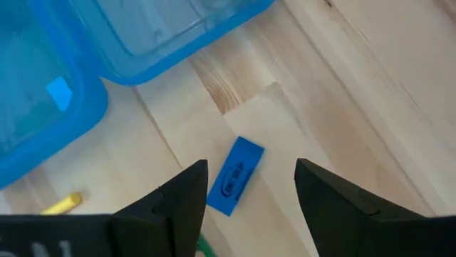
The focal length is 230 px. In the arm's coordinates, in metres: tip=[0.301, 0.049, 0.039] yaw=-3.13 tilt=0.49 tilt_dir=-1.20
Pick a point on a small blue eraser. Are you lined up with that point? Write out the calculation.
Small blue eraser: pixel (246, 153)
Spot straight below the gripper: (257, 164)
Error right in the image ~ -0.008 m
Error up in the image ~ 0.007 m
Image right, in the arm's axes = (cos(yaw), sin(yaw)) = (cos(-3.13), sin(-3.13)) = (-1.000, -0.012)
Image up, in the arm's axes = (-sin(yaw), cos(yaw)) = (0.012, -1.000)
Move = error right * image right + error up * image up = -0.008 * (-1.000, -0.012) + 0.007 * (0.012, -1.000) = (0.008, -0.007) m
Goal = tip + move = (0.301, 0.049) + (0.008, -0.007) = (0.309, 0.042) m
Distance to move = sqrt(0.008**2 + (-0.007)**2) = 0.011 m
Lined up (within 0.02 m)? 0.011 < 0.02, so yes
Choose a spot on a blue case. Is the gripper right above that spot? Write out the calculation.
Blue case: pixel (73, 41)
Spot straight below the gripper: (257, 164)
Error right in the image ~ -0.118 m
Error up in the image ~ 0.079 m
Image right, in the arm's axes = (cos(yaw), sin(yaw)) = (cos(-3.13), sin(-3.13)) = (-1.000, -0.012)
Image up, in the arm's axes = (-sin(yaw), cos(yaw)) = (0.012, -1.000)
Move = error right * image right + error up * image up = -0.118 * (-1.000, -0.012) + 0.079 * (0.012, -1.000) = (0.119, -0.078) m
Goal = tip + move = (0.301, 0.049) + (0.119, -0.078) = (0.420, -0.029) m
Distance to move = sqrt(0.119**2 + (-0.078)**2) = 0.142 m
Lined up (within 0.02 m)? 0.142 >= 0.02, so no
